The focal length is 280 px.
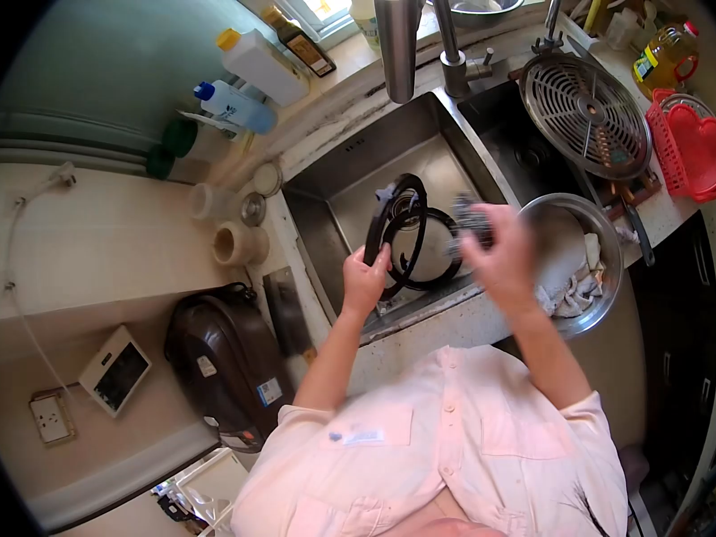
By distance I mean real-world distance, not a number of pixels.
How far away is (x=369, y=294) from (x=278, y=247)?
32.8cm

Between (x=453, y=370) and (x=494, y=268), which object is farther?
(x=453, y=370)

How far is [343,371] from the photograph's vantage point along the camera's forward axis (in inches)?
15.16

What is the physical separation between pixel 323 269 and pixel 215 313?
26.2 centimetres

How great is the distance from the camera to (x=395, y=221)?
2.369 ft

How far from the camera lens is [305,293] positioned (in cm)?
60.0

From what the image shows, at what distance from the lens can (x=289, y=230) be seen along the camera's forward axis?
610 mm

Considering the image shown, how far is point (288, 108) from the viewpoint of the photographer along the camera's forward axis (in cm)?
50.8

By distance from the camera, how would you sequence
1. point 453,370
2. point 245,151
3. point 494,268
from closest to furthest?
point 494,268
point 453,370
point 245,151

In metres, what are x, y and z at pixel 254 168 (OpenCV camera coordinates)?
(-0.262, -0.249, 0.621)

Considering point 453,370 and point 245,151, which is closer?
point 453,370

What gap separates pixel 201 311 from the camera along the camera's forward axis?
1.587 feet

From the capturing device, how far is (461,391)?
0.978 ft

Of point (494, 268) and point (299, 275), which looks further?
point (299, 275)

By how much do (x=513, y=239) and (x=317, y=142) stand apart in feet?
1.570

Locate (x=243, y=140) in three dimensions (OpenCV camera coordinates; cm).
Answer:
(-27.0, -29.7, 55.1)

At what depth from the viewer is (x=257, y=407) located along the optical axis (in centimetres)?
46.2

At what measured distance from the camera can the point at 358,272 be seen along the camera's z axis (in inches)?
14.82

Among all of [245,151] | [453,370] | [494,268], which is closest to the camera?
[494,268]

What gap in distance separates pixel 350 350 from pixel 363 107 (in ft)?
1.620

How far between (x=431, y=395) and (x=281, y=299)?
1.369 ft

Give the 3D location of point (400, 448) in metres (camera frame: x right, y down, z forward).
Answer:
(0.040, 0.177, 0.226)

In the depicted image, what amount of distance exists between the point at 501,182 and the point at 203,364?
0.647 metres
